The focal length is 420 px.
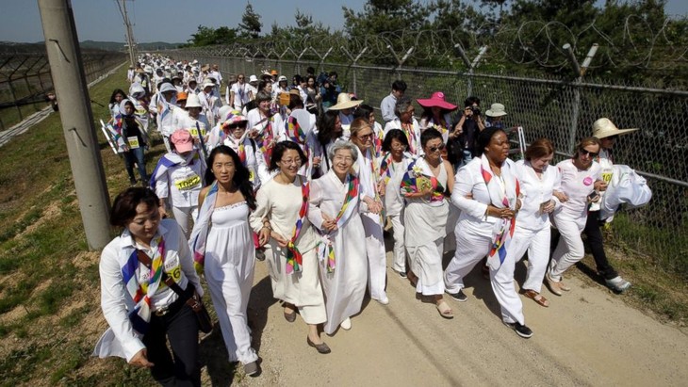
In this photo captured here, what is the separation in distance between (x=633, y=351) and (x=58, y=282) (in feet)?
19.9

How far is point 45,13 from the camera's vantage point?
453 cm

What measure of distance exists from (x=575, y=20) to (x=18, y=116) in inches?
903

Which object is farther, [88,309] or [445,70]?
[445,70]

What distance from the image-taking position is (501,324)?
3922mm

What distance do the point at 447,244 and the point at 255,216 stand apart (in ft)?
8.10

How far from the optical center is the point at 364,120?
172 inches

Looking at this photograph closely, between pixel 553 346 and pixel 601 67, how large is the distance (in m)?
4.52

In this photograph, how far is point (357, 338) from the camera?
3752mm

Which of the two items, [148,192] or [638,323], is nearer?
[148,192]

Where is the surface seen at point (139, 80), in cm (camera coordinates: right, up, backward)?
(-761, 422, -1547)

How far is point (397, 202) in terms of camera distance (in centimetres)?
457

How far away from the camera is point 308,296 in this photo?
3.63 metres

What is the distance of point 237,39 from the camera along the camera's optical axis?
4922 centimetres

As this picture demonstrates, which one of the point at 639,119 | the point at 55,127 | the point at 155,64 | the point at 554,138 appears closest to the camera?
the point at 639,119

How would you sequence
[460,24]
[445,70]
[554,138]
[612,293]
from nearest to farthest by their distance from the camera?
[612,293]
[554,138]
[445,70]
[460,24]

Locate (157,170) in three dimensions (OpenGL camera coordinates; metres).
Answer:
(-1.87, 0.23, -4.16)

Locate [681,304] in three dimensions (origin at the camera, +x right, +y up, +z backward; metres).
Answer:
(3.38, -1.11, -4.15)

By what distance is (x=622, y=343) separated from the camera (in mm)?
3641

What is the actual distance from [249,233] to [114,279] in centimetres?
119

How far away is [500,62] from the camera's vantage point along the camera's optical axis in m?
7.62

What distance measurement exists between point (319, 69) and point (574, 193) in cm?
1131

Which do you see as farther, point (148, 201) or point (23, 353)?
point (23, 353)
